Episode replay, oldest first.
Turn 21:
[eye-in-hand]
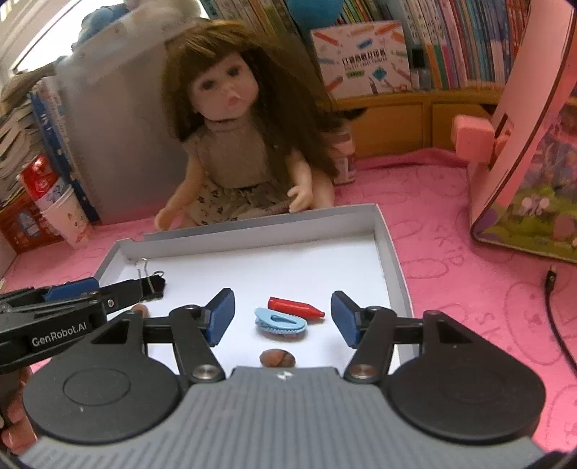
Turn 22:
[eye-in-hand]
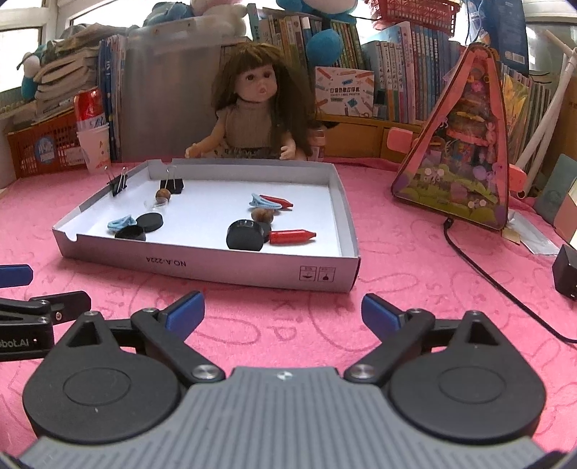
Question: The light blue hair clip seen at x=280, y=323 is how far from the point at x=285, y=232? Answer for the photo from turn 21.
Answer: Looks like 9.3 centimeters.

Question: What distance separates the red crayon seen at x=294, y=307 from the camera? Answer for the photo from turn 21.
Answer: It's roughly 19.4 centimeters from the lens.

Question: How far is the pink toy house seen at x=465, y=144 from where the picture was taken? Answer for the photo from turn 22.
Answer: 29.3 centimeters from the camera.

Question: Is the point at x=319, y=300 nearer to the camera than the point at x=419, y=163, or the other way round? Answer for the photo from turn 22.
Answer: The point at x=319, y=300 is nearer.

